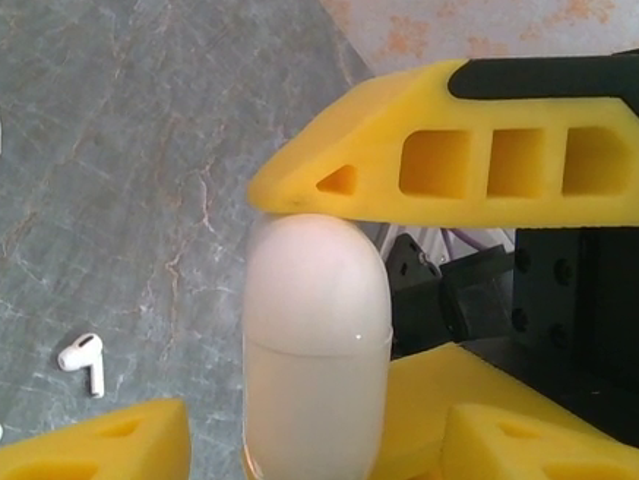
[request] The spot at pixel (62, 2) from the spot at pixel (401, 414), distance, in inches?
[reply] approximately 14.6 in
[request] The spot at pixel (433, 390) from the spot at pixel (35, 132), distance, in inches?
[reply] approximately 11.6 in
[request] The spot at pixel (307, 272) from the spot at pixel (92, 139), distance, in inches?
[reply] approximately 12.4 in
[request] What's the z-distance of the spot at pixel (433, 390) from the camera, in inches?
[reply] approximately 4.5 in
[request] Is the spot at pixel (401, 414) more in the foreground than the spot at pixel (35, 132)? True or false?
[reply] true
